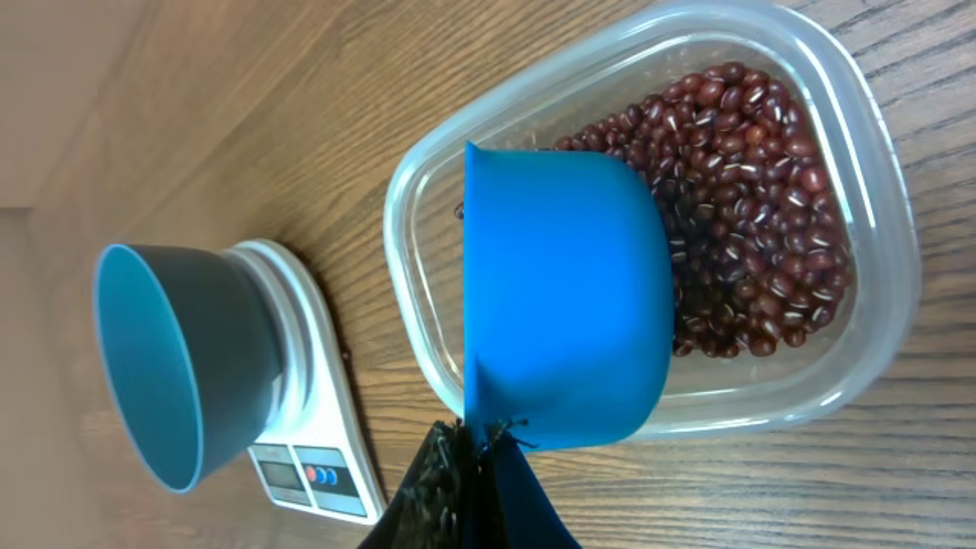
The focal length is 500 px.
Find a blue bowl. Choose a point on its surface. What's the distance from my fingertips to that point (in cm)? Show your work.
Where the fingertips would meet: pixel (482, 453), depth ≈ 9.5 cm
Blue bowl: pixel (188, 342), depth ≈ 27.0 cm
Forward = object depth − fingertip depth = 27.0 − 9.5 = 17.5 cm
Right of the fingertips ≈ -16.2 cm
Down from the fingertips ≈ 0.4 cm
Total distance = √(forward² + right² + down²) = √(17.5² + (-16.2)² + 0.4²) = 23.9 cm
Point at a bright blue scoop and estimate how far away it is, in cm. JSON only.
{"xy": [595, 368], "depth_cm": 10.6}
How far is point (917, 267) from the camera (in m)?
0.107
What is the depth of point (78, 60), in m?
0.519
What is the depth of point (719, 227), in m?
0.155
